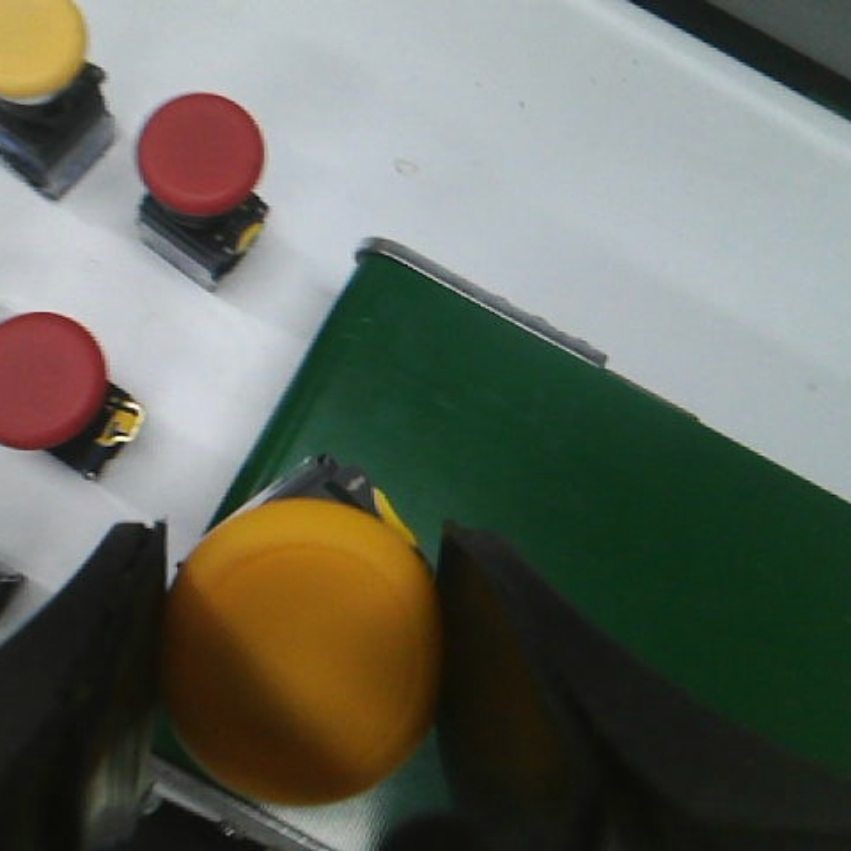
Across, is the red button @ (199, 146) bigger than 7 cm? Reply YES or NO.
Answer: NO
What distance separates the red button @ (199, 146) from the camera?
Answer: ~25.2 cm
